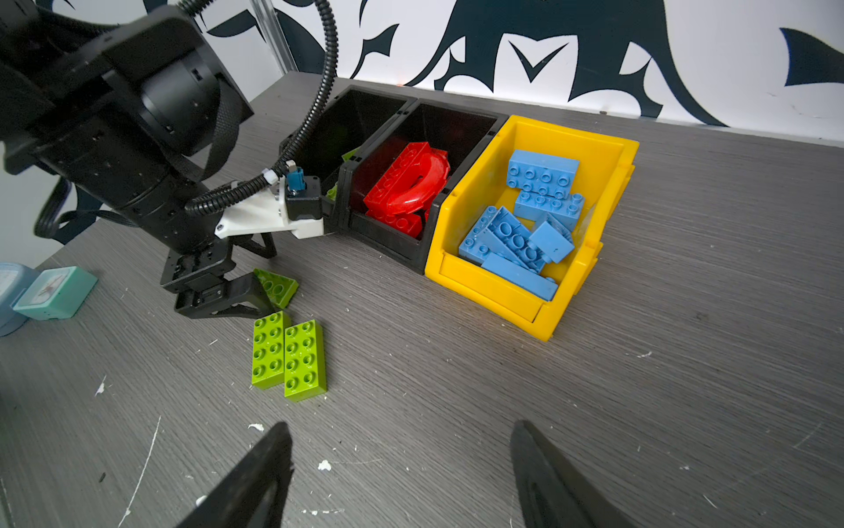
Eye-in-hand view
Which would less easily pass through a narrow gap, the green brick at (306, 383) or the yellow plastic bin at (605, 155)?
the yellow plastic bin
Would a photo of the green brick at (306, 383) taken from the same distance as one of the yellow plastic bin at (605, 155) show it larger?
no
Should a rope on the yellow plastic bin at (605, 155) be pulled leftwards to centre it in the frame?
yes
